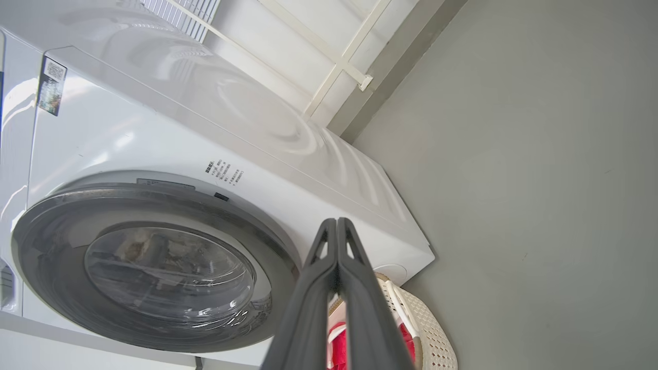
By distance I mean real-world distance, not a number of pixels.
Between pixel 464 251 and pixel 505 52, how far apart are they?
0.52 metres

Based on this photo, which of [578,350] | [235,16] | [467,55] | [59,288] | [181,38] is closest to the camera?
[578,350]

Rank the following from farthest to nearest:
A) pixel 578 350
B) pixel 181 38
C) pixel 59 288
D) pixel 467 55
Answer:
pixel 467 55
pixel 181 38
pixel 59 288
pixel 578 350

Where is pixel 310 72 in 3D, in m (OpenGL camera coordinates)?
(-0.079, 0.504, -1.153)

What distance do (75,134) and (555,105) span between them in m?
0.78

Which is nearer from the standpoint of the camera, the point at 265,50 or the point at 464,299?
the point at 464,299

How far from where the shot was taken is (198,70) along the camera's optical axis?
485mm

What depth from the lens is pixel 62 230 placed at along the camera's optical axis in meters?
0.34

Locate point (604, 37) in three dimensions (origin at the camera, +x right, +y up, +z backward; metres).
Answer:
(0.511, 0.268, -0.431)

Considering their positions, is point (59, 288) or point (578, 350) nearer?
point (578, 350)

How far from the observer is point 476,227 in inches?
19.65

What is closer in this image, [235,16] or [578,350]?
[578,350]

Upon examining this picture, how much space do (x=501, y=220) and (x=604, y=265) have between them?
15.8 cm

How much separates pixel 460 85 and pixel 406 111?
20.6 cm

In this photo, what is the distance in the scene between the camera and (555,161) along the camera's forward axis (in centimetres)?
42.7

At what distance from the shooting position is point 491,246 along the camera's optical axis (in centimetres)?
46.0

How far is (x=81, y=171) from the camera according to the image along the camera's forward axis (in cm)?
33.9

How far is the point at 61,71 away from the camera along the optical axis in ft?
0.90

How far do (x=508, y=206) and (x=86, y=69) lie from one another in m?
0.67

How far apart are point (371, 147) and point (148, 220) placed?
2.585 ft

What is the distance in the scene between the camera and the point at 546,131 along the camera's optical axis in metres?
0.46

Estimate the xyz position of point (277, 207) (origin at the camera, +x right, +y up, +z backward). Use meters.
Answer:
(-0.081, -0.040, -0.409)

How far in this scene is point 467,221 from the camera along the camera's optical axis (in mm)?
522
